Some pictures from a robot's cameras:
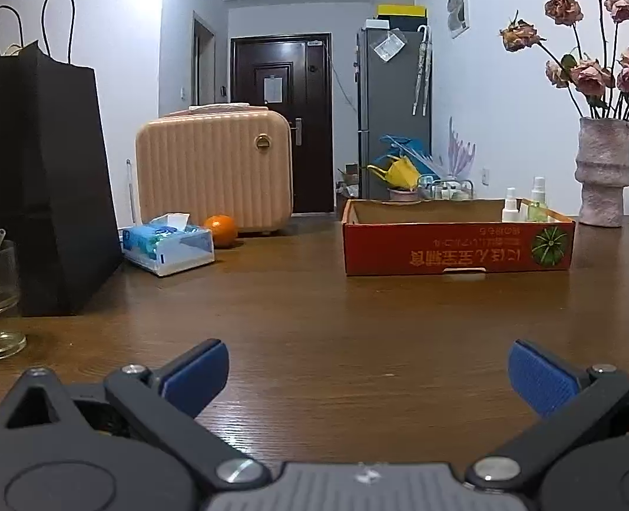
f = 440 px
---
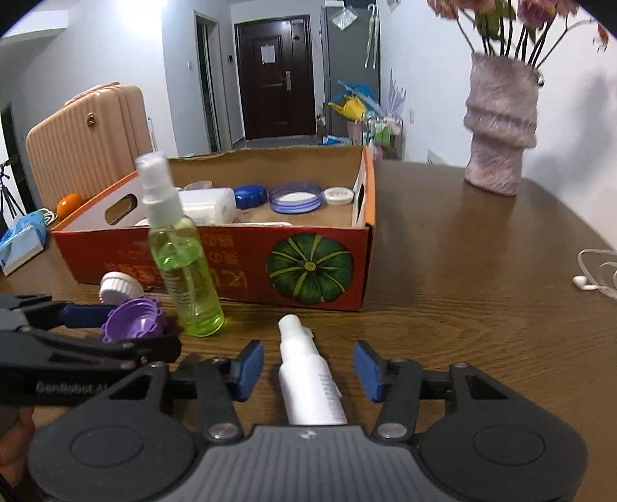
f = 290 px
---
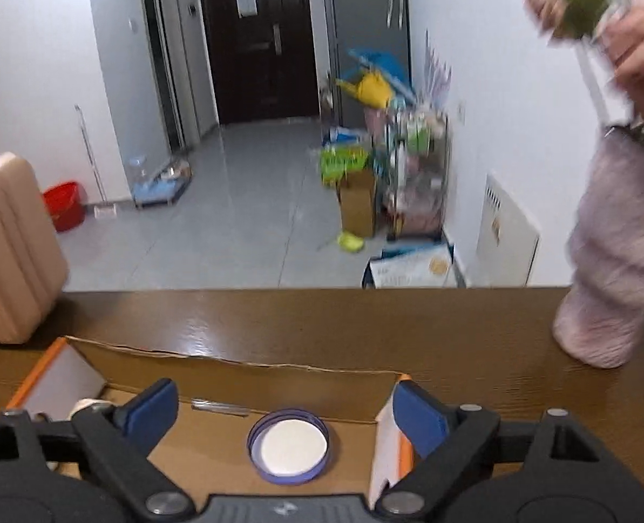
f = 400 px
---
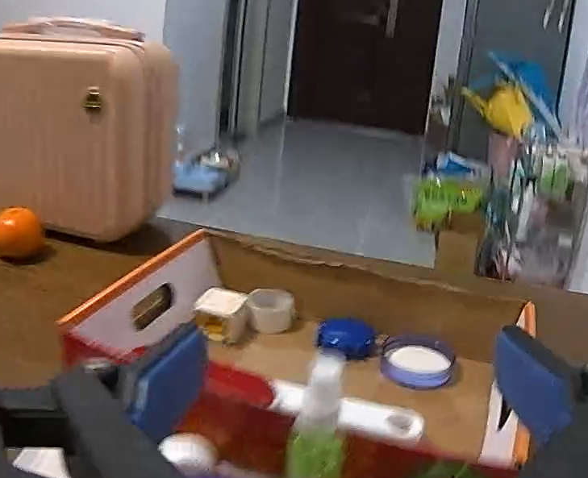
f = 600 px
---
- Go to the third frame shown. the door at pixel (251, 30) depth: 392.4 centimeters.
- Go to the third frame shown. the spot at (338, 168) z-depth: 261.1 centimeters.
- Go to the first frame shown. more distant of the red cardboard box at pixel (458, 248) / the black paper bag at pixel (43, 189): The red cardboard box.
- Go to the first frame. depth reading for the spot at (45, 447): 5.9 centimeters.
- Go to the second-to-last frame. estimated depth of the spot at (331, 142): 275.4 centimeters.
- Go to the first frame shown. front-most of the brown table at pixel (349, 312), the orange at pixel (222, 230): The brown table.
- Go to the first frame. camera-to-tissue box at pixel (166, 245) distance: 62.2 centimeters.
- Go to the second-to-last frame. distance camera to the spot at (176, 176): 289.2 centimeters.
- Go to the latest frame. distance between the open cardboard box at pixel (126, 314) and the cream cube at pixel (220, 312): 9.1 centimeters.
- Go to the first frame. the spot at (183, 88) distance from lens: 337.6 centimeters.
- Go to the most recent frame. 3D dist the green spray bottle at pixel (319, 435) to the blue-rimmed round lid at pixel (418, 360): 22.7 centimeters.
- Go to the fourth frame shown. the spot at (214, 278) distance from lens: 61.6 centimeters.
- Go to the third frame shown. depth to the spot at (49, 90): 213.5 centimeters.
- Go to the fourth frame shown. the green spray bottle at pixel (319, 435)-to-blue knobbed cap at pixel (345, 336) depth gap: 22.7 centimeters.
